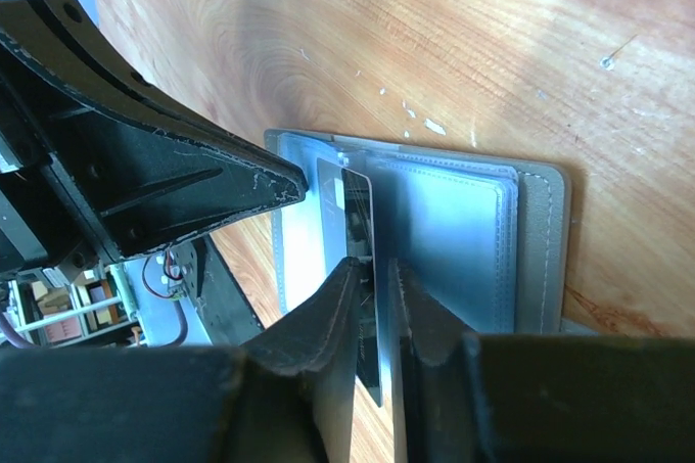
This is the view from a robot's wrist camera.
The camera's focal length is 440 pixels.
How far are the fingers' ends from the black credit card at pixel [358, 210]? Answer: About 0.022 m straight-line.
